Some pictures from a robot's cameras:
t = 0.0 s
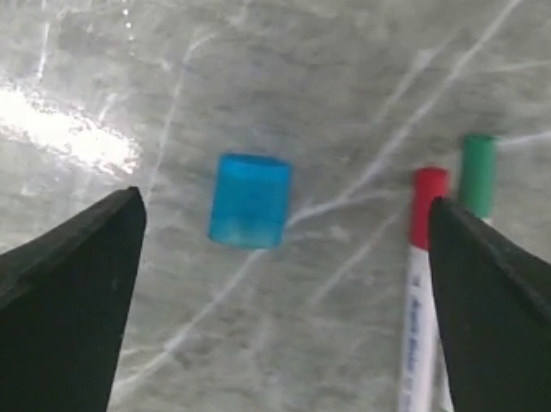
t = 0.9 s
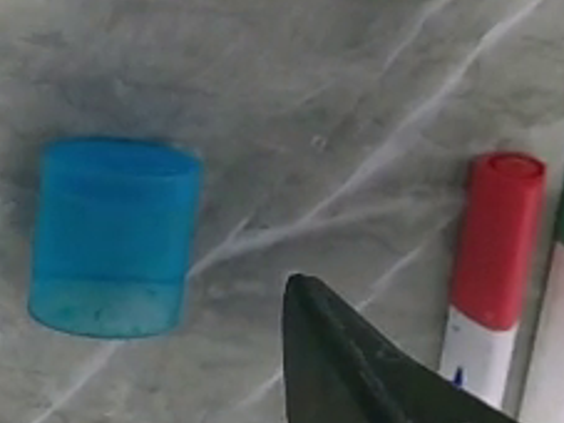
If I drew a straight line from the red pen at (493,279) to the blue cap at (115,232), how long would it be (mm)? Roughly 68 millimeters.
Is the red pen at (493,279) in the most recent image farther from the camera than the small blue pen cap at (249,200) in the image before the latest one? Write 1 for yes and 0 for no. 0
